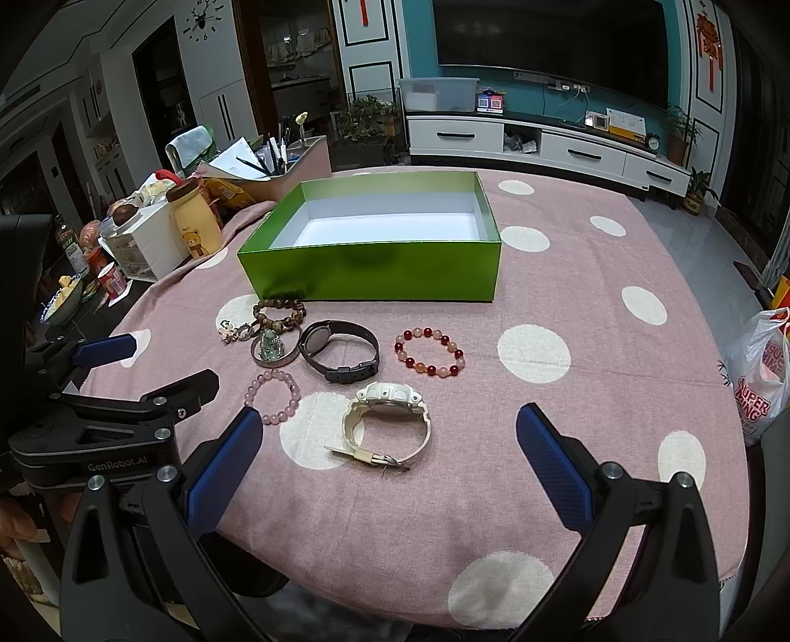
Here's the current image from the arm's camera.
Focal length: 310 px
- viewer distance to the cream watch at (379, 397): 8 inches
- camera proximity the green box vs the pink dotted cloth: The pink dotted cloth
